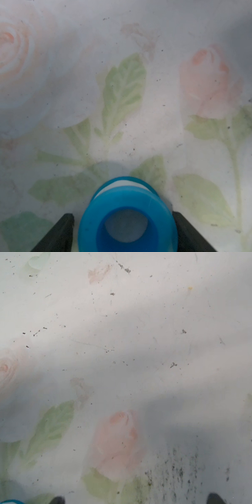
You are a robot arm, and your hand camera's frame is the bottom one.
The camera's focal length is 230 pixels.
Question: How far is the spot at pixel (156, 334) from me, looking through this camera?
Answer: 21.8cm

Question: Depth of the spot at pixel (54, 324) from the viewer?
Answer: 26.2cm

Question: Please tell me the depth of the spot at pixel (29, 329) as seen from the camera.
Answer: 27.0cm

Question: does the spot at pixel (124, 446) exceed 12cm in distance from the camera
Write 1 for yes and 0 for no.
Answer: 1

